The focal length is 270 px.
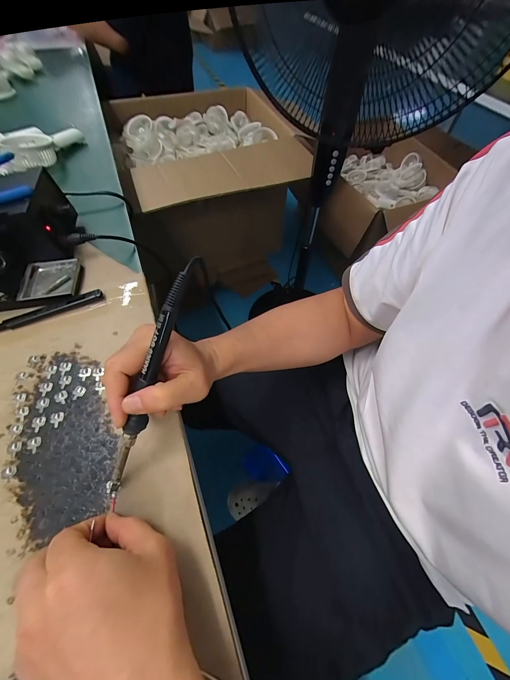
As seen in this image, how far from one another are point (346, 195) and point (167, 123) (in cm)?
71.6

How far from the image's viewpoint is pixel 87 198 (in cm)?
46.9

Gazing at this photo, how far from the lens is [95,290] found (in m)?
0.36

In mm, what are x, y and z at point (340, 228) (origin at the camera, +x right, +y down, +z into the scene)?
(388, -507, 1219)

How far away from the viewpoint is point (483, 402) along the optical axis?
0.22 meters

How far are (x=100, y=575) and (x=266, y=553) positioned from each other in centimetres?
27.4

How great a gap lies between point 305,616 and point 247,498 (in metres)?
0.44

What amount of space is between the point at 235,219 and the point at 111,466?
3.266 feet

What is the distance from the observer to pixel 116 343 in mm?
338

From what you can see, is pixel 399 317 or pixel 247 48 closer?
pixel 399 317

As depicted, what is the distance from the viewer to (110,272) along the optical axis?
1.289 feet

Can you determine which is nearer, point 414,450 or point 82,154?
point 414,450

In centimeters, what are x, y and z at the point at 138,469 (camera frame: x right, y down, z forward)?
(-11.4, 12.6, 26.3)

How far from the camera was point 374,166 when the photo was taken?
1364mm

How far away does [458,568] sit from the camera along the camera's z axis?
0.26 m

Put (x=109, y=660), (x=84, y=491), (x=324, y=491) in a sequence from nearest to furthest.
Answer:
(x=109, y=660) → (x=84, y=491) → (x=324, y=491)

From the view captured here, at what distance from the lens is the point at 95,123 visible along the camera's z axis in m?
0.67

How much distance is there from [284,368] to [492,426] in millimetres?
223

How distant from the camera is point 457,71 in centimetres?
43.2

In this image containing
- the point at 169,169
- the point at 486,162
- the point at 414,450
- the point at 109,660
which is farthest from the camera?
the point at 169,169

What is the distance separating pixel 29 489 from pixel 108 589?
159 mm

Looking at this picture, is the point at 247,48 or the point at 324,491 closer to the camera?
the point at 324,491

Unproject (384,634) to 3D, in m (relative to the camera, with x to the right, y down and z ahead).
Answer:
(0.148, 0.337, 0.308)
